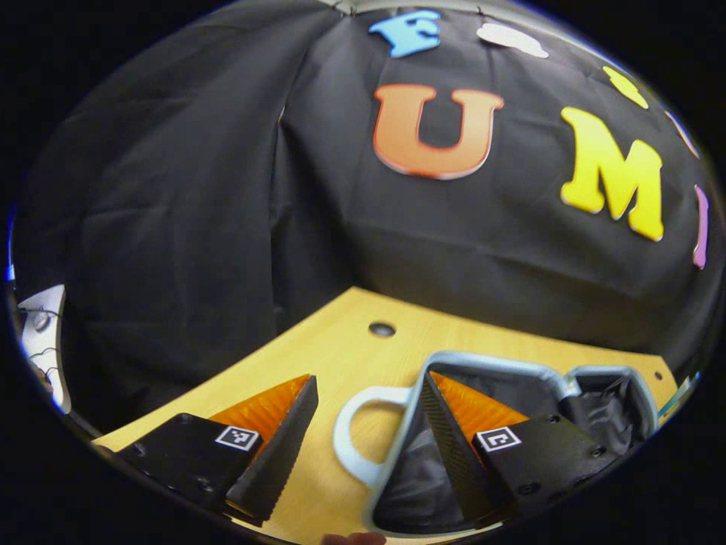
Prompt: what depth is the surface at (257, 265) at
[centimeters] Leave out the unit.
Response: 53.9

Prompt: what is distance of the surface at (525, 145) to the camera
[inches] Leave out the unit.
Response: 12.7

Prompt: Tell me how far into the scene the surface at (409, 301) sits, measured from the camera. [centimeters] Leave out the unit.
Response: 53.2

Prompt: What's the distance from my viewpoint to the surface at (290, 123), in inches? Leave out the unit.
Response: 18.8

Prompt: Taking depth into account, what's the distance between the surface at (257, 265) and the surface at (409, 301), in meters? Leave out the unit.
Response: 0.373

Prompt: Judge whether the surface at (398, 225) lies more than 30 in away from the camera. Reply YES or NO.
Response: NO.

